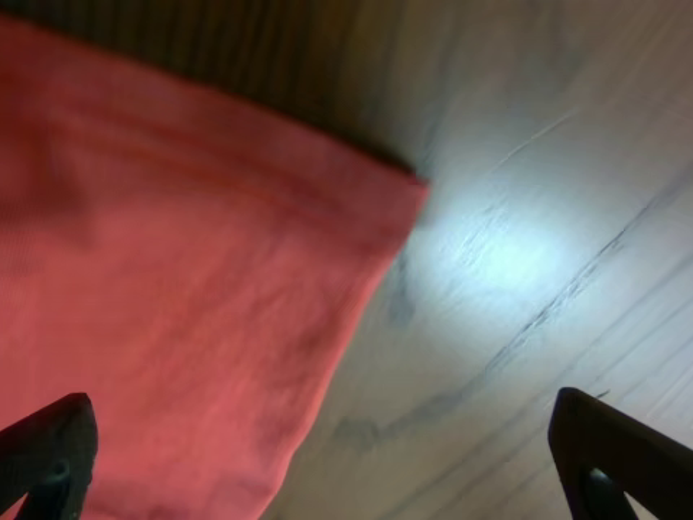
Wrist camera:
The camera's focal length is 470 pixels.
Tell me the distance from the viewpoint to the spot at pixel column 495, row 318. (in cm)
14.5
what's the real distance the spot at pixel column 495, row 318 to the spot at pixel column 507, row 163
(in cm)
4.8
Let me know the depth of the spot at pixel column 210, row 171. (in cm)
11.2
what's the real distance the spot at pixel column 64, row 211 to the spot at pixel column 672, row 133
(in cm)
15.5
